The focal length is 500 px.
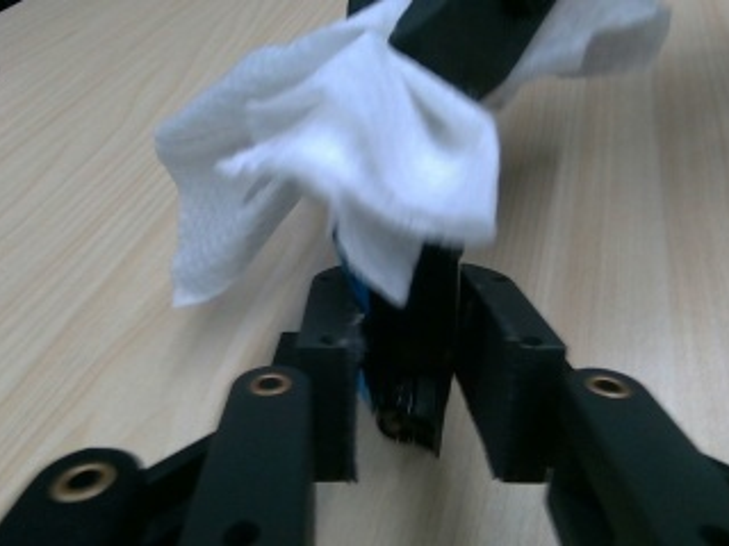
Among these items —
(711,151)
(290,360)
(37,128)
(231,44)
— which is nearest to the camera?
(290,360)

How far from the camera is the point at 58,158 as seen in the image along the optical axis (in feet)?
0.79

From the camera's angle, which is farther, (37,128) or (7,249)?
(37,128)

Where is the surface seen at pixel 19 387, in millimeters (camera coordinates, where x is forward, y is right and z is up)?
(150, -106, -35)

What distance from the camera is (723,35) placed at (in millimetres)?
242

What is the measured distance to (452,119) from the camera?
0.08 metres

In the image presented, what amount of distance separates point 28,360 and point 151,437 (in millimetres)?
57

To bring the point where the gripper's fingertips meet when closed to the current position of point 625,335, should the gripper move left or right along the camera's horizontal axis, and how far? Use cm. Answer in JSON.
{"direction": "right", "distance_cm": 6.3}

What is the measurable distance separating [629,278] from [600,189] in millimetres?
43

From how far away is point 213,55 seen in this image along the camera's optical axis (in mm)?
297

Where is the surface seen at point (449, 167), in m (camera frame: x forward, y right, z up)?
(0.075, 0.013, 0.016)

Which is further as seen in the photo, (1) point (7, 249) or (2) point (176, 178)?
(1) point (7, 249)

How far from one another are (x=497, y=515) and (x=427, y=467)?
1.9 centimetres

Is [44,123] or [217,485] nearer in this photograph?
[217,485]

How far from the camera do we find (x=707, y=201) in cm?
16.9

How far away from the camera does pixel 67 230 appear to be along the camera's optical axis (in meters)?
0.20

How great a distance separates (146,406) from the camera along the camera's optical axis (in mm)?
141

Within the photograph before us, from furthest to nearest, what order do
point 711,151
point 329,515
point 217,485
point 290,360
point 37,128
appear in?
1. point 37,128
2. point 711,151
3. point 329,515
4. point 290,360
5. point 217,485

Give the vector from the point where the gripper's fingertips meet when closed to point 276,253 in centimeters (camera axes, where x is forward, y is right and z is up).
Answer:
(6.3, -4.1, 1.4)

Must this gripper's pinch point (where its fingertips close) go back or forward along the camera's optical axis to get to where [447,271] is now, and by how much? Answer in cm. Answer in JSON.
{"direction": "back", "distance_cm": 2.9}

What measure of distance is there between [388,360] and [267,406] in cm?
2.9

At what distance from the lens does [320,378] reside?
7.3 cm

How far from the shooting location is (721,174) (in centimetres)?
17.6

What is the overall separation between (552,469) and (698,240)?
0.399 feet

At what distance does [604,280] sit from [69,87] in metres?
0.31

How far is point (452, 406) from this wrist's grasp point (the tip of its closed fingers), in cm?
2.9

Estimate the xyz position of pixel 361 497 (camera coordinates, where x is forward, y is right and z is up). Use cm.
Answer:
(11.7, -0.1, -5.3)
